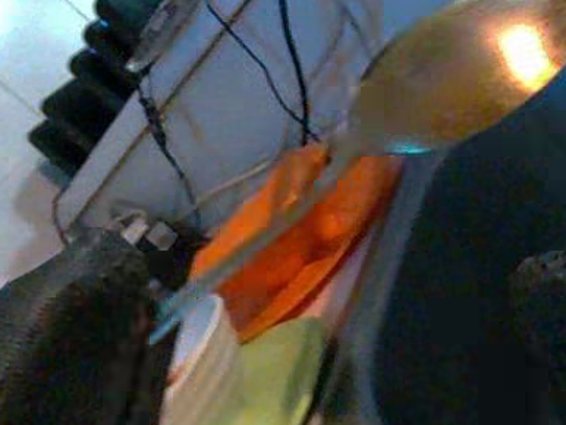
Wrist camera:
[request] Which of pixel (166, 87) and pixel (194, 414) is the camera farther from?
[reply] Pixel (166, 87) is the farther one.
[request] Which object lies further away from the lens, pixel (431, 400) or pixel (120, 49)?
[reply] Pixel (120, 49) is more distant.
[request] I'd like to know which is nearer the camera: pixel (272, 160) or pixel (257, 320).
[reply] pixel (257, 320)
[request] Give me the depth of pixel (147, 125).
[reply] About 29.6 inches from the camera.
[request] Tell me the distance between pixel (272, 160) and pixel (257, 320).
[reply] Roughly 10.7 inches in a straight line.
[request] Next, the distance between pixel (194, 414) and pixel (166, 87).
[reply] roughly 18.6 inches
